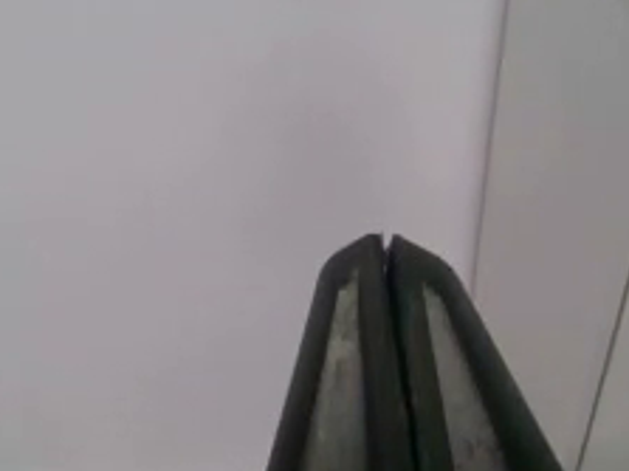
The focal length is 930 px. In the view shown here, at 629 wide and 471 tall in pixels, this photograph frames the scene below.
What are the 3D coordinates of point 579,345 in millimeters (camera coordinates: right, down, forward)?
(136, 57, 472)

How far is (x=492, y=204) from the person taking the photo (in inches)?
25.04

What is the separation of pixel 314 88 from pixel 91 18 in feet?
0.47

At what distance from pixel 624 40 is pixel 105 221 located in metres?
0.38

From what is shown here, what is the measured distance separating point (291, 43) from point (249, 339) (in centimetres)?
24.9

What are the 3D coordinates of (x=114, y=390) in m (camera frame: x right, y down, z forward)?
(-0.166, 0.128, 0.744)

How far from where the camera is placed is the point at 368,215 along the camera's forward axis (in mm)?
664

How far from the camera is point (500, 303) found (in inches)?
24.90

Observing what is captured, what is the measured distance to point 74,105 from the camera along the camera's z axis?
0.59 metres

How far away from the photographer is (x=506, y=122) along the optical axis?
1.918ft

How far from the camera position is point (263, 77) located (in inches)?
23.44

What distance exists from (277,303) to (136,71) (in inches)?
8.38

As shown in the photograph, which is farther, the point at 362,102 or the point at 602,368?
the point at 362,102

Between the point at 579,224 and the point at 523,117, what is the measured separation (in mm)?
108

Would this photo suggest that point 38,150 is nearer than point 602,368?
No

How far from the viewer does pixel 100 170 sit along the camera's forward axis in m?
0.62

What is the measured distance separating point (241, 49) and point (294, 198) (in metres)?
0.12

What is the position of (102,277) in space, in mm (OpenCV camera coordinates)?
(-158, 32, 676)

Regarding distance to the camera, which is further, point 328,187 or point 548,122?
point 328,187

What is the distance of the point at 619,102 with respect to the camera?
0.41 m

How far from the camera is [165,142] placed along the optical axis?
615mm
